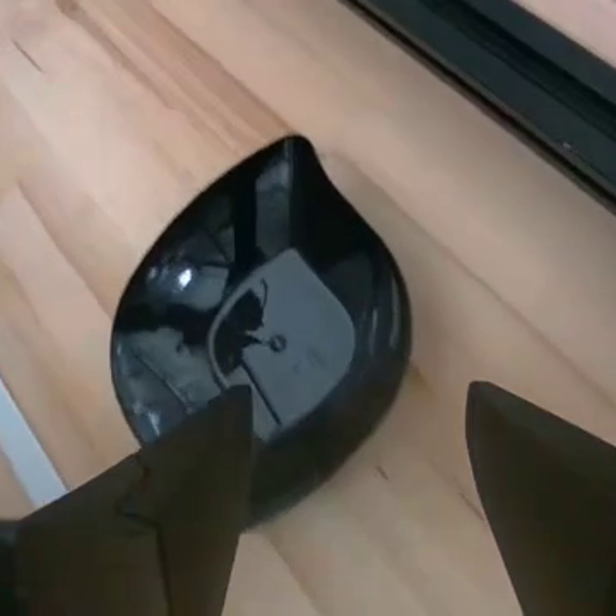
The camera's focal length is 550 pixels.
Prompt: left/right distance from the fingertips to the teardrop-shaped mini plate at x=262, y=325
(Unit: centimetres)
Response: Left: 2.4 cm.

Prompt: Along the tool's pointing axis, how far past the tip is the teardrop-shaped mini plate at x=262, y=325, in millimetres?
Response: Approx. 39 mm.

